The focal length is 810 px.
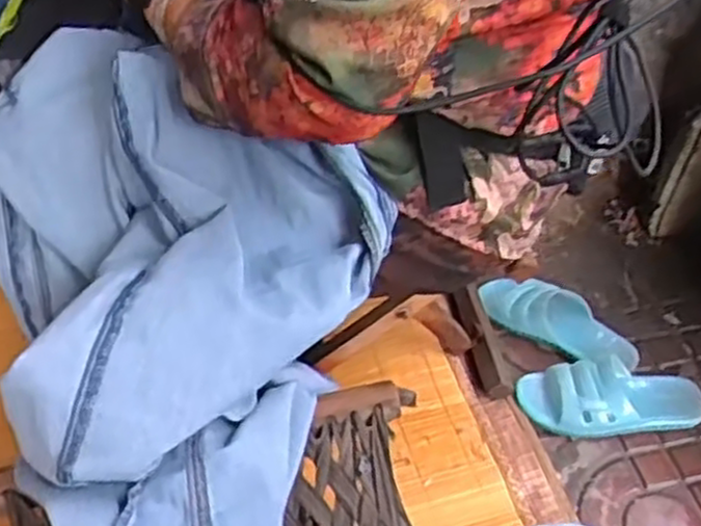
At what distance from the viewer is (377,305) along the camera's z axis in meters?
0.94

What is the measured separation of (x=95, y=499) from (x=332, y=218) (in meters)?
0.28

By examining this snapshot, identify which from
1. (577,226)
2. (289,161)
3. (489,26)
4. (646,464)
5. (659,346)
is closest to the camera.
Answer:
(489,26)

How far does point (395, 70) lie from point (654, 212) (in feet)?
2.51

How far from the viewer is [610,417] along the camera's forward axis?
3.118ft

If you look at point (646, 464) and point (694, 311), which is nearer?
point (646, 464)

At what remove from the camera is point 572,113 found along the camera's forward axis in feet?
2.28

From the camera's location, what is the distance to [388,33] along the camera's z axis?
535 millimetres

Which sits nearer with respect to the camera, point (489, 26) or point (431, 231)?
point (489, 26)

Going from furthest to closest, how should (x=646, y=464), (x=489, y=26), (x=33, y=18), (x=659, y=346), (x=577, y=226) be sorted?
(x=577, y=226)
(x=659, y=346)
(x=646, y=464)
(x=33, y=18)
(x=489, y=26)

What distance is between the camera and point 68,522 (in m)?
0.51

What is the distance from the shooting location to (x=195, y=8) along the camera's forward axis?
613 mm

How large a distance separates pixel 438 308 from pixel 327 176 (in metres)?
0.41

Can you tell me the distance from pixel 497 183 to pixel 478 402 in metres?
0.38

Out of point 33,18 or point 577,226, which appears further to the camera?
point 577,226

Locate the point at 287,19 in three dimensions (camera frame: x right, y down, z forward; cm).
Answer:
(-4.1, -15.8, 53.1)

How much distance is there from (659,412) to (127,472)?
2.253 feet

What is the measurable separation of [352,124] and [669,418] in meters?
0.62

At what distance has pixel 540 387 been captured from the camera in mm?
993

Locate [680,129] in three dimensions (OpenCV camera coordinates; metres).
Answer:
(0.448, -0.181, 1.083)

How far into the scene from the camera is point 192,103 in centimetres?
62.7

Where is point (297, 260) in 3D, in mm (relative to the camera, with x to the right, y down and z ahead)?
(-41, -2, 633)

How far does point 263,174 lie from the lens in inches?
26.96
